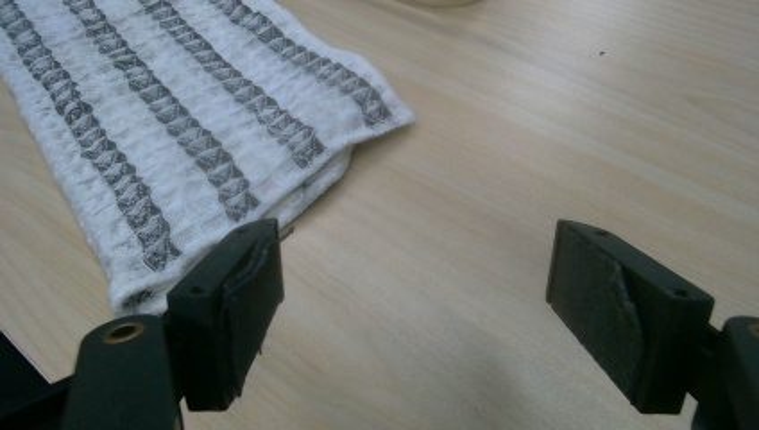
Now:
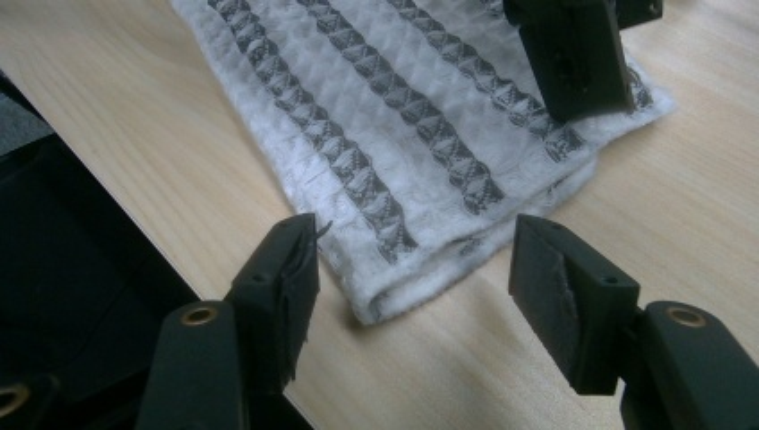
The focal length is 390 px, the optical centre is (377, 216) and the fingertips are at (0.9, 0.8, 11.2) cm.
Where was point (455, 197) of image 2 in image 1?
[219, 211]
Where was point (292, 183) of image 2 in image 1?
[83, 217]
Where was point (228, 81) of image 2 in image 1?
[43, 139]
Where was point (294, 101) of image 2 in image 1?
[100, 150]
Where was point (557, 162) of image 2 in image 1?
[303, 168]
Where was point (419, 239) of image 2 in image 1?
[182, 248]
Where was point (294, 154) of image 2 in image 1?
[87, 194]
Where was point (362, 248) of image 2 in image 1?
[125, 261]
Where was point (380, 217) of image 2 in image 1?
[155, 235]
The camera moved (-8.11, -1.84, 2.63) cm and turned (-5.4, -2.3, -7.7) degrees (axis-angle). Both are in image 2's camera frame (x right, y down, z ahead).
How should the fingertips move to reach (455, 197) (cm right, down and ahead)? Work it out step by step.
Same point in image 1: (219, 211)
Lens distortion: small
Corrected for the turn = (219, 211) rotated by (5.4, 2.3, 7.7) degrees = (240, 155)
Shift in x = 240 − 455 = -215 px
Pixels from centre = 240 − 377 = -137 px
Depth = (focal length × move right − pixels from centre × move ahead) / shift = (390 × (-8.11) − (-137) × 2.63) / (-215) = (-3162.9 − (-360.31)) / (-215) = -2802.59 / (-215) = 13.0 cm
Right of the camera = (x − centre x) × depth / focal length = (455 − 377) × 13.0 / 390 = 2.6 cm
Down from the camera = (y − centre y) × depth / focal length = (197 − 216) × 13.0 / 390 = -0.6 cm
Offset = (right, down, depth) − fingertips = (2.6, -0.6, 13.0) − (0.9, 0.8, 11.2) = (1.7, -1.4, 1.8) cm
If I closed now, would that point be between the fingertips? no
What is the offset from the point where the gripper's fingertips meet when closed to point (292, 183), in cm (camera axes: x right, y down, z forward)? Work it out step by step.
Same point in image 1: (83, 217)
Lens distortion: small
Corrected for the turn = (83, 217) rotated by (5.4, 2.3, 7.7) degrees = (109, 143)
Shift in x = 109 − 292 = -183 px
Pixels from centre = 109 − 377 = -268 px
Depth = (focal length × move right − pixels from centre × move ahead) / shift = (390 × (-8.11) − (-268) × 2.63) / (-183) = (-3162.9 − (-704.84)) / (-183) = -2458.06 / (-183) = 13.4 cm
Right of the camera = (x − centre x) × depth / focal length = (292 − 377) × 13.4 / 390 = -2.9 cm
Down from the camera = (y − centre y) × depth / focal length = (183 − 216) × 13.4 / 390 = -1.1 cm
Offset = (right, down, depth) − fingertips = (-2.9, -1.1, 13.4) − (0.9, 0.8, 11.2) = (-3.8, -1.9, 2.2) cm
If I closed now, would that point be between the fingertips? no
